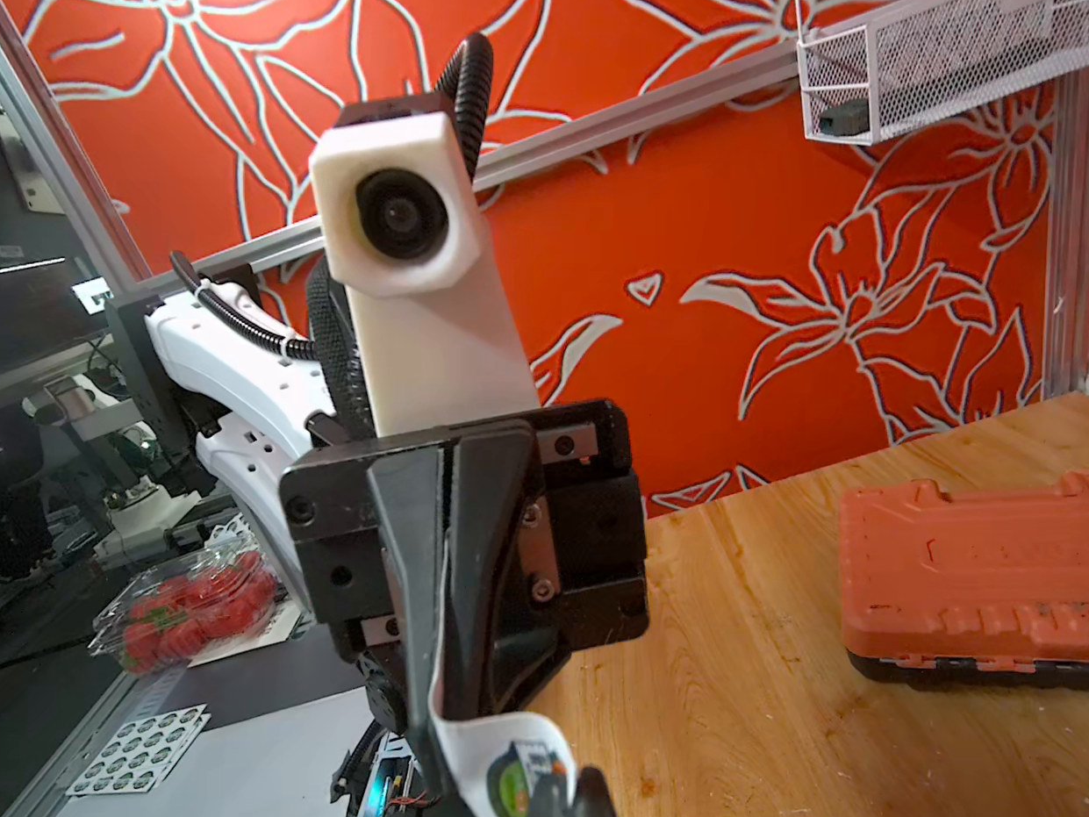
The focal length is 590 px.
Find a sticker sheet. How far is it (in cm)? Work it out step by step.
Position in the image: (467, 743)
Edges: (459, 796), (557, 725)
Size in pixels = √((557 − 459)² + (796 − 725)²) = 121 px
Physical size ≈ 2.0 cm
Depth = focal length × physical size / size in pixels = 590 × 2.0 / 121 = 9.8 cm
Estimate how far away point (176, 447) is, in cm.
44.5
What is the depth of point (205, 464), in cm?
44.4
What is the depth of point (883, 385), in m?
0.767
